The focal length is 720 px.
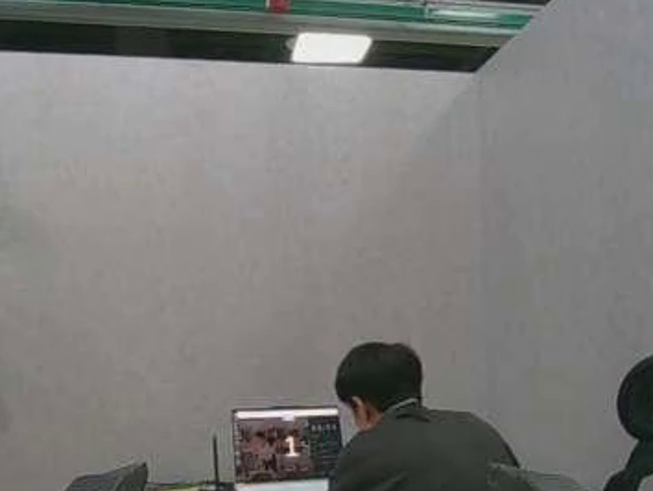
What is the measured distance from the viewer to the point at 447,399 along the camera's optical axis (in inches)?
98.72

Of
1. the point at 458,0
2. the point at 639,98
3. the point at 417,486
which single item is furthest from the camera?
the point at 458,0

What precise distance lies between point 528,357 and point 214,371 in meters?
1.010

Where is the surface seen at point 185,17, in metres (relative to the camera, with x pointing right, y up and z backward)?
(-0.798, 1.273, -4.135)

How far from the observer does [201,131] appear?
2482 mm

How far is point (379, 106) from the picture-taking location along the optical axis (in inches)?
104.05

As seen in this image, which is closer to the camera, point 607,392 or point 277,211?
point 607,392

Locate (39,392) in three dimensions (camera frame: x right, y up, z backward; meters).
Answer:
(-0.917, -0.469, -2.223)

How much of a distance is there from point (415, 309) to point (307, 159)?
64.6 cm

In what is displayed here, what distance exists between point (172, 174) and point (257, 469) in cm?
101.6

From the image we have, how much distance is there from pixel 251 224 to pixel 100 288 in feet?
1.798

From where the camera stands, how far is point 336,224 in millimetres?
2537

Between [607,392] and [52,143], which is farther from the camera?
[52,143]

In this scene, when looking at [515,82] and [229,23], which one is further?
[229,23]

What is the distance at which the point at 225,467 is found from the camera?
2.302 meters

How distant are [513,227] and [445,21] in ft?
8.236

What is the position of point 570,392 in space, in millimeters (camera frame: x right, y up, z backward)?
(688, -417, -2045)

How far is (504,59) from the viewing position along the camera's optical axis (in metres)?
2.533

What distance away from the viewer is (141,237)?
2377 millimetres

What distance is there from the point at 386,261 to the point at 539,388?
677mm

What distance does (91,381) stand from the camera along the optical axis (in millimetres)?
2264

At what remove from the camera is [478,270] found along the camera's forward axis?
262.7cm

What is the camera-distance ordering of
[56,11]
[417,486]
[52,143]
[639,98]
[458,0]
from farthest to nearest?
[458,0]
[56,11]
[52,143]
[639,98]
[417,486]
